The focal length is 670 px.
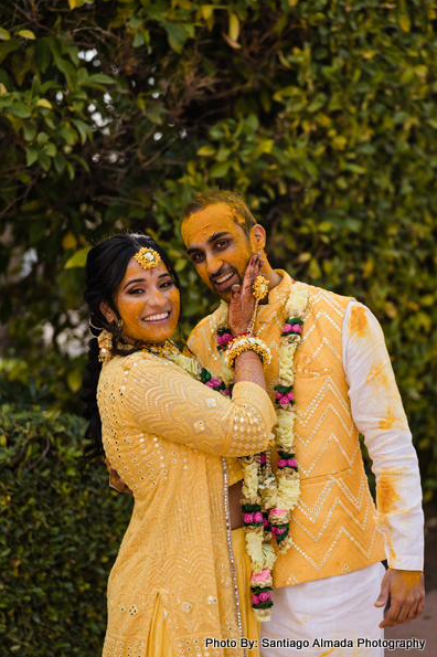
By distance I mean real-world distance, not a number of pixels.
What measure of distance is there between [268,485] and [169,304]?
2.27 feet

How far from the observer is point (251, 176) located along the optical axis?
391 cm

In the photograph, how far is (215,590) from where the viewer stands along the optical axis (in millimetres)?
2076

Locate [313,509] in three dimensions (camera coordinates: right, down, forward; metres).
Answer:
(0.32, 0.60, 2.23)

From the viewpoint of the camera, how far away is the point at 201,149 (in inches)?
145

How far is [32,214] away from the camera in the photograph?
373 centimetres

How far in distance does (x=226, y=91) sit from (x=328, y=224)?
1.00 meters

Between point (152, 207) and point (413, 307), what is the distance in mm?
2188

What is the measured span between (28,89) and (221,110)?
1326 millimetres

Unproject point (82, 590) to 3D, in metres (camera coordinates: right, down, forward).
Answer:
(-0.65, 1.25, 3.21)

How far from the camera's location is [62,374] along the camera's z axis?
13.6 ft

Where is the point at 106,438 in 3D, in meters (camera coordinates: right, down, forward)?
(-0.37, 0.36, 2.20)

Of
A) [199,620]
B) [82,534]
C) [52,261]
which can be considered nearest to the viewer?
[199,620]

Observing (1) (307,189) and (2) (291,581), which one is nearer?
(2) (291,581)

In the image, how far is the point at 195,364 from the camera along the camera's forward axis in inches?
95.2

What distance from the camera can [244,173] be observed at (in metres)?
3.76

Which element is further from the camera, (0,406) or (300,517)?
(0,406)

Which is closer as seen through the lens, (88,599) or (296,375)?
(296,375)

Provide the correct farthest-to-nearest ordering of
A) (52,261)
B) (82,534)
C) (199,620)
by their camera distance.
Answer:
(52,261) → (82,534) → (199,620)

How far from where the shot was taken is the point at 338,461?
2.25 m

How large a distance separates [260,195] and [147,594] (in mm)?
2684

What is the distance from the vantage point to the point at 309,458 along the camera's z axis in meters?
2.25

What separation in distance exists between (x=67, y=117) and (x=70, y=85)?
14 centimetres
